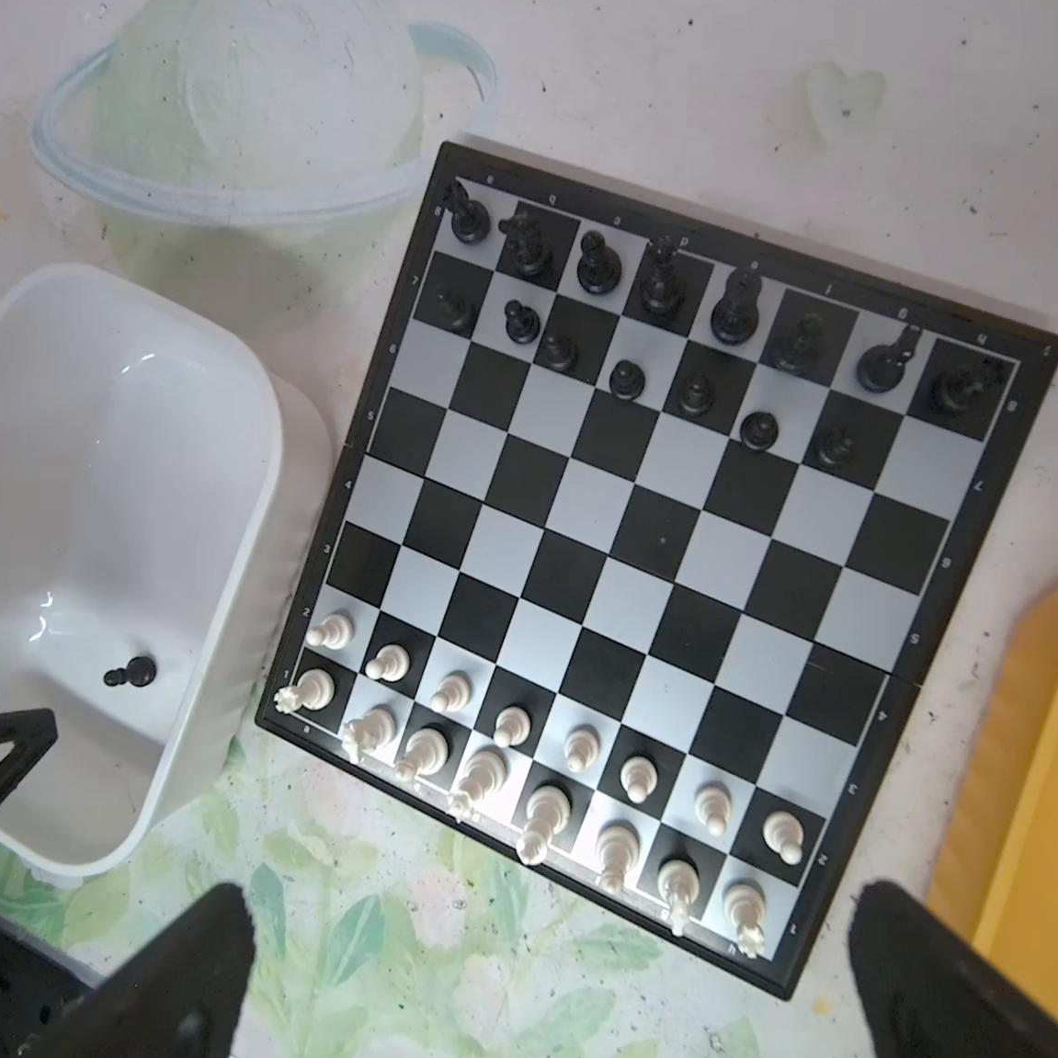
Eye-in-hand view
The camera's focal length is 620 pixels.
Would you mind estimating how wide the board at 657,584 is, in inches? about 11.0 in
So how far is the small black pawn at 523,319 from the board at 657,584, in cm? about 12.4 cm
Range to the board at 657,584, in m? about 0.278 m
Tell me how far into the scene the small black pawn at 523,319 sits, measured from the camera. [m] about 0.272 m
